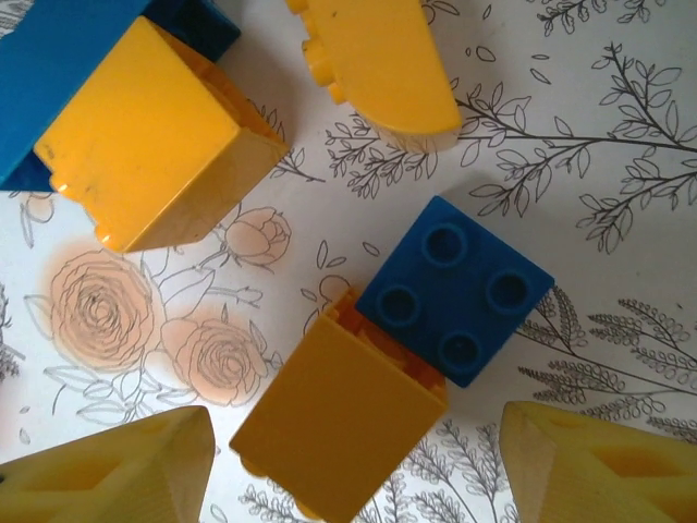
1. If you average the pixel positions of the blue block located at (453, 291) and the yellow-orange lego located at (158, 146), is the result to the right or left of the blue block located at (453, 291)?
left
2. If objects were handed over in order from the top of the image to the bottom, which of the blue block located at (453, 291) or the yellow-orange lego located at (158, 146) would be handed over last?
the blue block
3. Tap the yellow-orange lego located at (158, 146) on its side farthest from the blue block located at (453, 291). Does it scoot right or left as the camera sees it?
right
